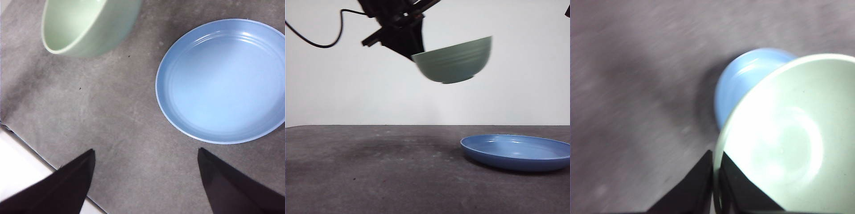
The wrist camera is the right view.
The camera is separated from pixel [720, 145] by 4 inches.
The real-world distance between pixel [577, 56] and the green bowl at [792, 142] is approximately 12 inches.
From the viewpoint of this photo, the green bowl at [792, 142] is 7 inches away.
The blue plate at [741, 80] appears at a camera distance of 13 inches.
